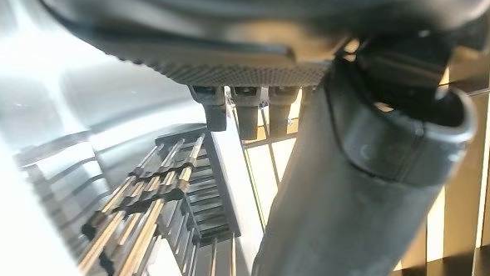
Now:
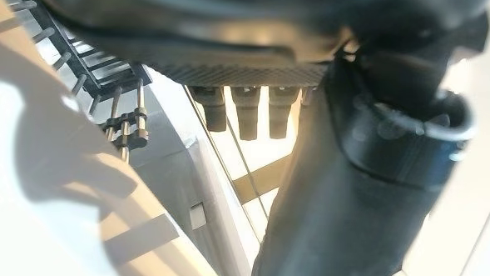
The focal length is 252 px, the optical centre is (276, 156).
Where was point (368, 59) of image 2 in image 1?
on the gripper
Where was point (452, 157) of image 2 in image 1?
on the gripper
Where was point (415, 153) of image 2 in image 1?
on the gripper
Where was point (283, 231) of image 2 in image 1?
on the gripper
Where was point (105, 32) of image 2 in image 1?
on the gripper
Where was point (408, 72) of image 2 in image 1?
on the gripper
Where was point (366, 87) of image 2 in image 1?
on the gripper
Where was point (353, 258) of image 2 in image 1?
on the gripper
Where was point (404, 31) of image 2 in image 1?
on the gripper
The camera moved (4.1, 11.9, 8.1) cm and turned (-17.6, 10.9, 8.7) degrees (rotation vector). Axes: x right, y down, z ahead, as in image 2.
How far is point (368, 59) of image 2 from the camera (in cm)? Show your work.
Same point in image 1: it moves with the camera, so can't triangulate
Depth ≈ 5.2 cm
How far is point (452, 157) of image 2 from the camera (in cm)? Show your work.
Same point in image 1: it moves with the camera, so can't triangulate
Depth ≈ 4.6 cm
